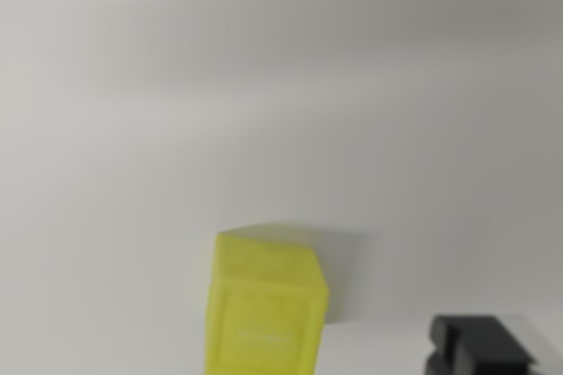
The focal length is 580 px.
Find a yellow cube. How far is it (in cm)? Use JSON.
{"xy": [270, 294], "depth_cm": 27.5}
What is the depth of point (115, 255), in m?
0.328
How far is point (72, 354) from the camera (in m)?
0.347
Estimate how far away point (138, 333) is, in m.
0.342
